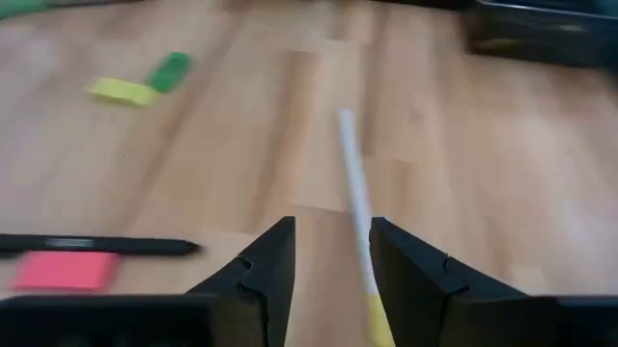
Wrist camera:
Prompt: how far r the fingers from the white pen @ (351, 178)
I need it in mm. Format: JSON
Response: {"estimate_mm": 110}

